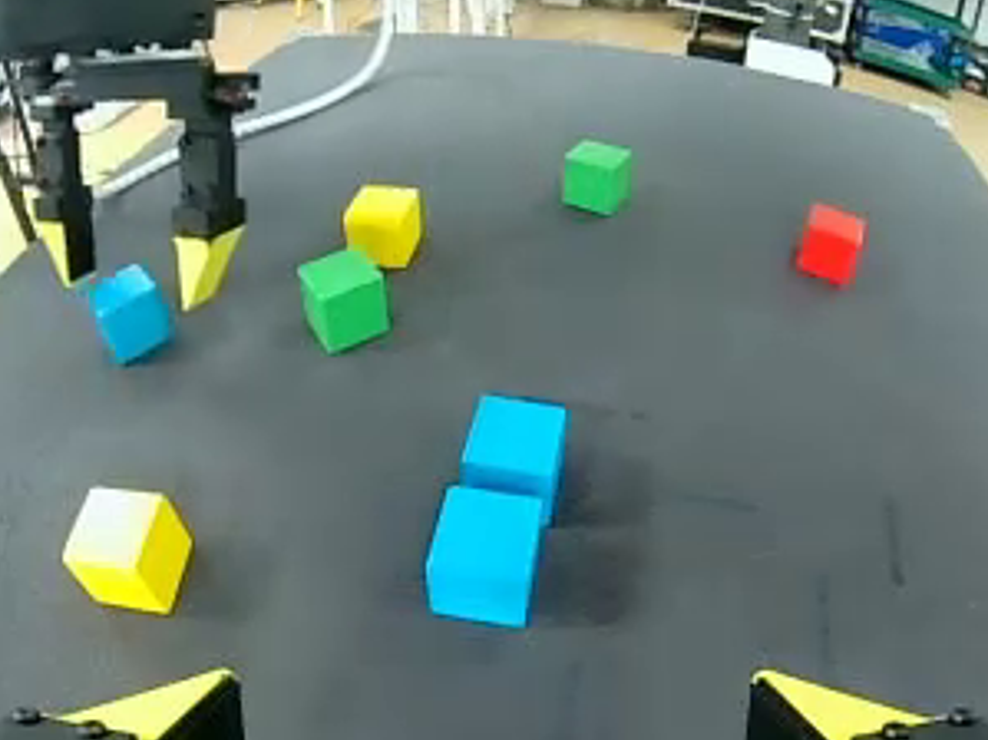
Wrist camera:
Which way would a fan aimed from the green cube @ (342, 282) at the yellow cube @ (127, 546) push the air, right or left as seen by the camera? left
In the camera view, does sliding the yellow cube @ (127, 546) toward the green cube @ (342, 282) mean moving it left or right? right
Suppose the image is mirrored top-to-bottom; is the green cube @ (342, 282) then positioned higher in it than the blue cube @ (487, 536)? no
